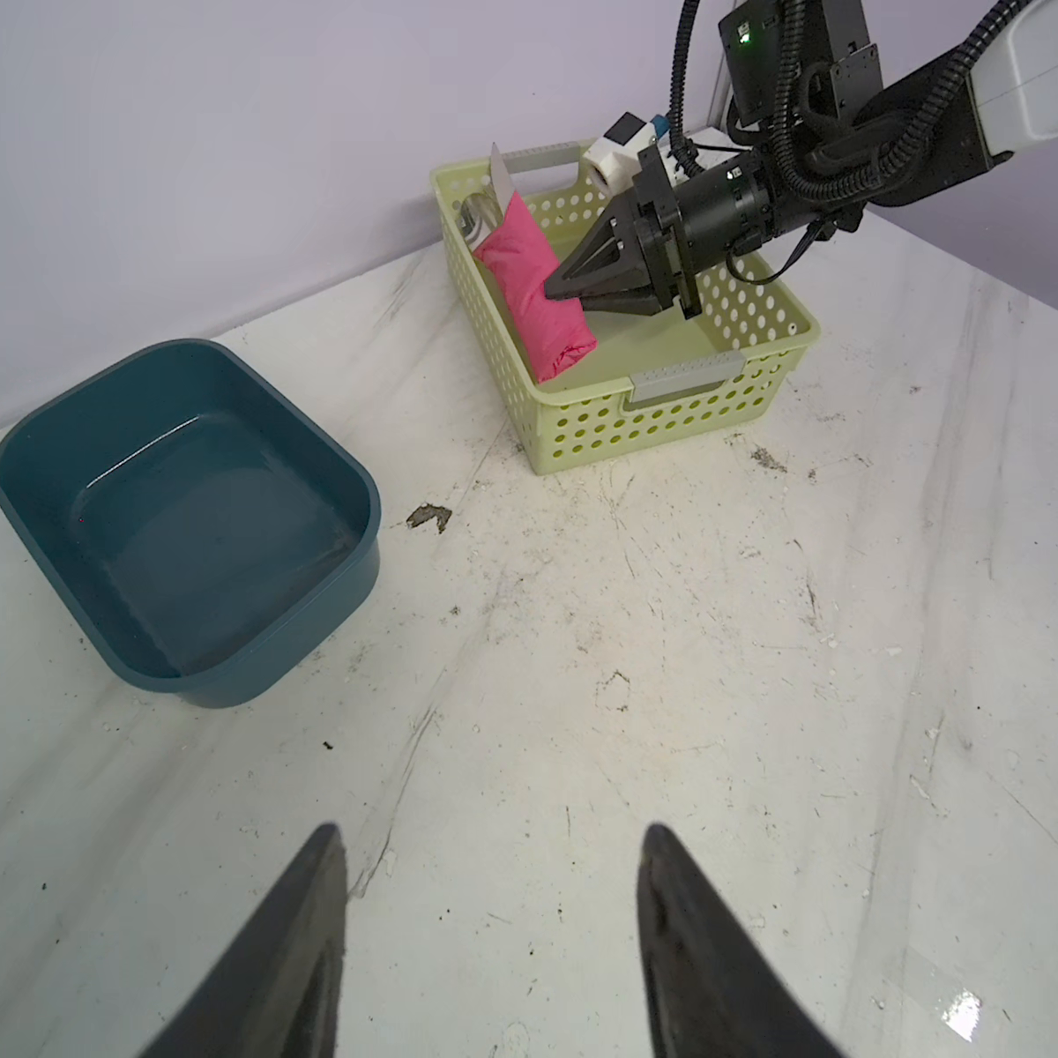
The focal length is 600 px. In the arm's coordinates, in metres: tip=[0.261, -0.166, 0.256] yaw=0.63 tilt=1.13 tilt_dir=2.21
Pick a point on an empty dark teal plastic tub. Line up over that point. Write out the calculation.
Empty dark teal plastic tub: pixel (180, 512)
Going straight down, the gripper lands at: (509, 970)
Gap right in the image: about -0.228 m
Gap up in the image: about 0.253 m
Image right, in the arm's axes = (cos(yaw), sin(yaw)) = (cos(0.63), sin(0.63)) = (0.808, 0.589)
Image up, in the arm's axes = (-sin(yaw), cos(yaw)) = (-0.589, 0.808)
Move = gap right * image right + gap up * image up = -0.228 * (0.808, 0.589) + 0.253 * (-0.589, 0.808) = (-0.333, 0.070) m
Goal = tip + move = (0.261, -0.166) + (-0.333, 0.070) = (-0.072, -0.096) m
Distance to move = sqrt((-0.333)^2 + 0.070^2) = 0.340 m
Lined up before the move (within 0.02 m)? 0.340 >= 0.02, so no
